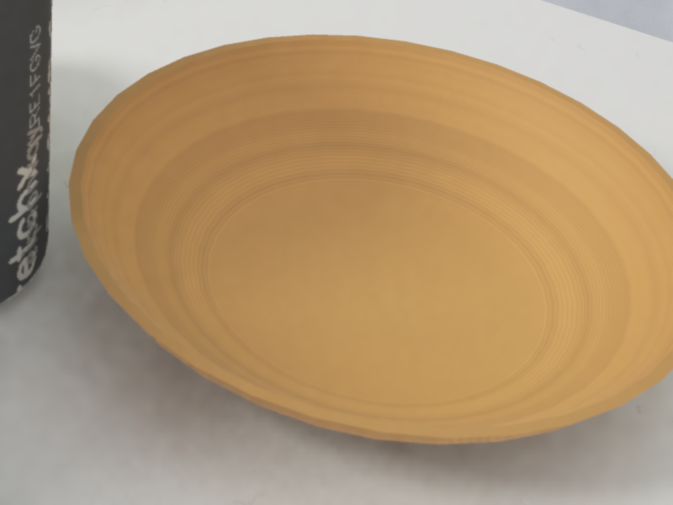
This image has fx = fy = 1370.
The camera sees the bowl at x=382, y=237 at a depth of 38.8 cm.
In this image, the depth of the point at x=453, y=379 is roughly 34.7 cm.
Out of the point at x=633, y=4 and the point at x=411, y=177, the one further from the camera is the point at x=633, y=4.
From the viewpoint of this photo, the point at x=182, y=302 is 34.7 cm away.
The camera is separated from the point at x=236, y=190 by 39.2 cm.
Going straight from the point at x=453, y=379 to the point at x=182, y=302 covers 7.1 cm.
